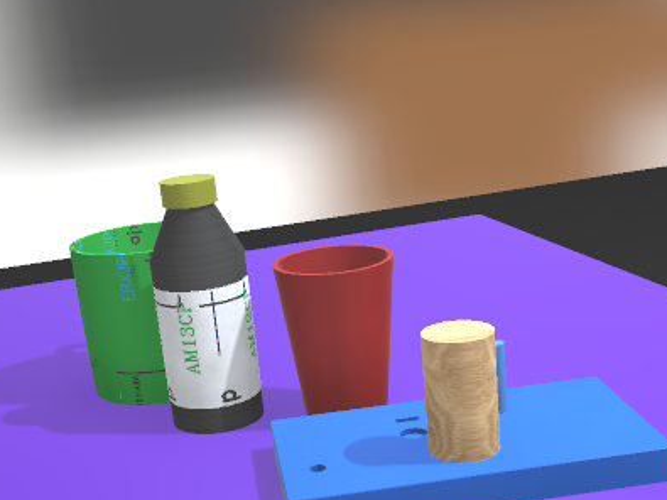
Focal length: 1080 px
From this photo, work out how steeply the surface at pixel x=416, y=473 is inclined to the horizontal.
1 degree
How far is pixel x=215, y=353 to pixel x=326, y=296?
0.071 meters
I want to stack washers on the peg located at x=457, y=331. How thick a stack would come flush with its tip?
0.057 meters
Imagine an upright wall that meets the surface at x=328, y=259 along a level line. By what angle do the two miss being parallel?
7 degrees
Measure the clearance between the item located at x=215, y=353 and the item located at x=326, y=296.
0.015 meters
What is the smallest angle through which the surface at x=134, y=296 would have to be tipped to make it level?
90 degrees
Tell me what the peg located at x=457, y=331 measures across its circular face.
0.033 meters
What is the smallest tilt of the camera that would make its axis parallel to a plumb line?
77 degrees
